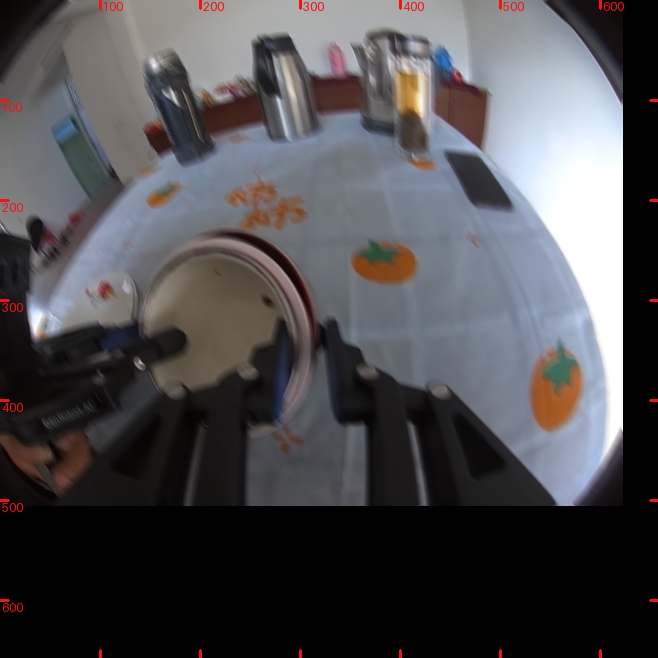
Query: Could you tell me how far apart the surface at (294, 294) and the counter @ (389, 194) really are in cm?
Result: 23.9 centimeters
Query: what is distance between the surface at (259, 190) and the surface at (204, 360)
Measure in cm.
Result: 27.9 centimeters
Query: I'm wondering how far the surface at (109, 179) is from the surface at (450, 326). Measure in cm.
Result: 681.3 centimeters
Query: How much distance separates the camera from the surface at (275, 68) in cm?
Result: 35.1 centimeters
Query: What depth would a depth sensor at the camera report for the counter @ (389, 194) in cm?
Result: 29.2 centimeters
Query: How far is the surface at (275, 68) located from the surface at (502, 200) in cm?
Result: 46.5 centimeters
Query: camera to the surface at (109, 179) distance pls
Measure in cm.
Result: 419.9 centimeters
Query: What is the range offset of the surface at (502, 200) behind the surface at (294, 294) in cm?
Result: 12.9 centimeters
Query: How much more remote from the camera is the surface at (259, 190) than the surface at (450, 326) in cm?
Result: 18.8 centimeters
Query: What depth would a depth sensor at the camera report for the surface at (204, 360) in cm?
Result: 14.5 centimeters
